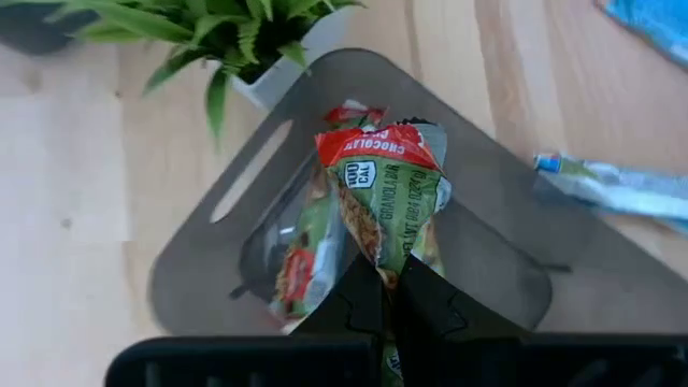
**farther from camera: the spot at (481, 312) than the spot at (330, 261)? (Y/N)**
N

**Distance between the spot at (89, 245) and the spot at (653, 83) please
Measure in meters. No need to be exact. Just the number.**
0.38

**How far are the spot at (535, 197) and the spot at (105, 52) from each other (meters)? No need to be exact. Just the number.**
0.29

**Measure the straight-line distance from the spot at (194, 102) to the spot at (330, 261). Measure in meters. No need to be exact. Just the number.**
0.13

**What is the distance between the camera and the spot at (535, 197) (meters)? No need to be exact. Just the number.**
0.22

